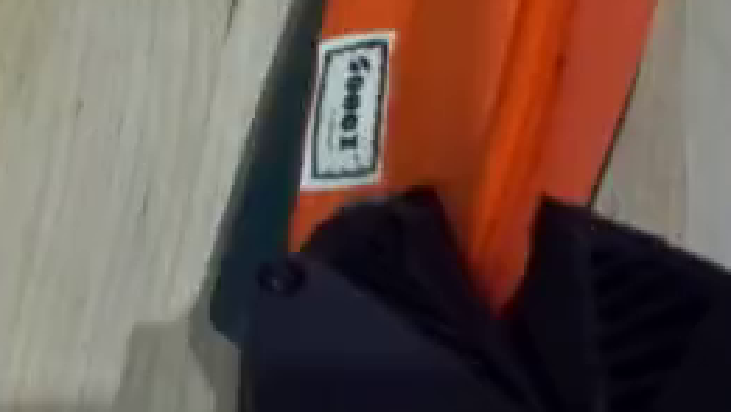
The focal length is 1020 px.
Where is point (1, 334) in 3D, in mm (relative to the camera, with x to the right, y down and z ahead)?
(-86, 31, 234)

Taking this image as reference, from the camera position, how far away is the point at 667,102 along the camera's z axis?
0.31m

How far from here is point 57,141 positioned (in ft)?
0.83

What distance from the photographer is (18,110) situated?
0.824 feet

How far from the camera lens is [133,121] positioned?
0.26m

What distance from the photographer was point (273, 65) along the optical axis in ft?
0.91

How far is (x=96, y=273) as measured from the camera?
0.25 m

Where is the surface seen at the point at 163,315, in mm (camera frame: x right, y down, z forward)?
(-50, 27, 248)

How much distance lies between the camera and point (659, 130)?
308 mm

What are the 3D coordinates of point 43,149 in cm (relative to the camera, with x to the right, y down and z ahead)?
(-8.2, -1.4, 25.0)

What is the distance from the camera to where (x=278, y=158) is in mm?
269

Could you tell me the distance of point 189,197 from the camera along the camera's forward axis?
0.847ft

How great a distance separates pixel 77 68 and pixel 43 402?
0.09 meters
